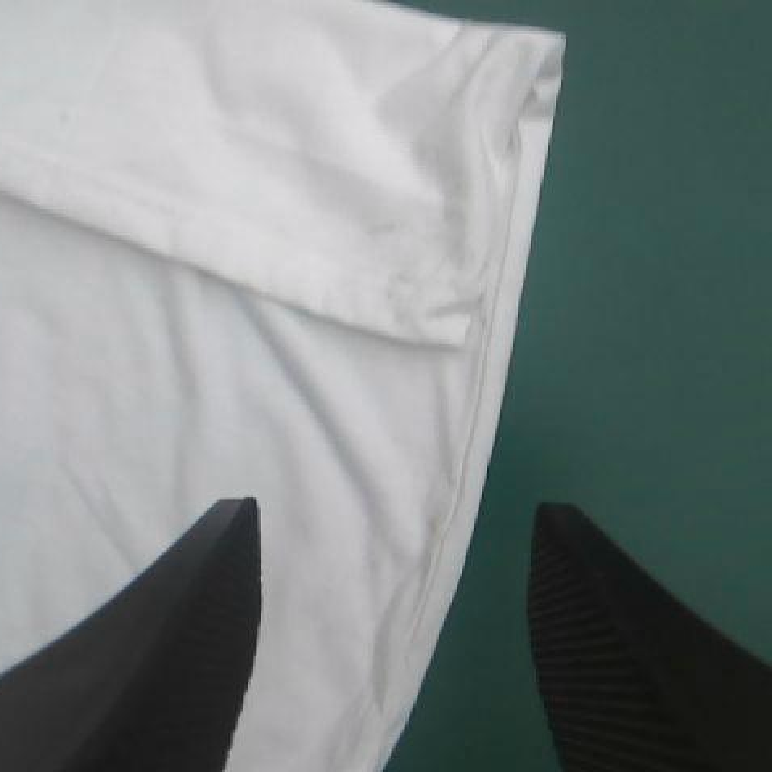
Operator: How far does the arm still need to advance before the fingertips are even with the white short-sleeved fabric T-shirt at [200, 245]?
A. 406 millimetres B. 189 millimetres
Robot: B
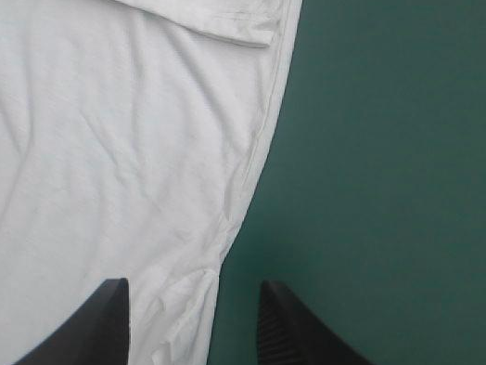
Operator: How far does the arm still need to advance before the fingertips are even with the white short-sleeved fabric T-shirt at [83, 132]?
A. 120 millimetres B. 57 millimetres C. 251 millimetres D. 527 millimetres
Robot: C
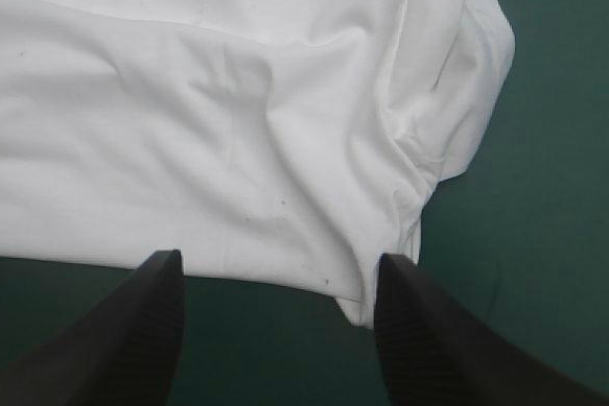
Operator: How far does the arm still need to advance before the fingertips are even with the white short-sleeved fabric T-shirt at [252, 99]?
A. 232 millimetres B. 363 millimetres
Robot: A
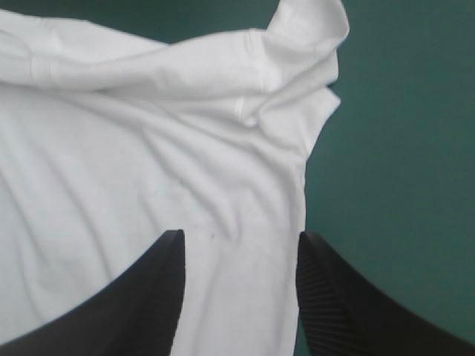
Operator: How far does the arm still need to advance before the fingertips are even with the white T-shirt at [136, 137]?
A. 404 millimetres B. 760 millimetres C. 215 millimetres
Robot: C
